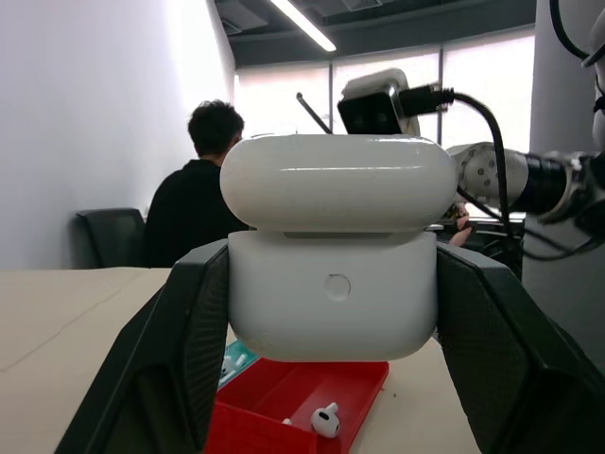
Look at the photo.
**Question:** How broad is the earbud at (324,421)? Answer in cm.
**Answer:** 1.8 centimeters

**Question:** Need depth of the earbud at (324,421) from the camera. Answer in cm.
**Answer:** 23.1 centimeters

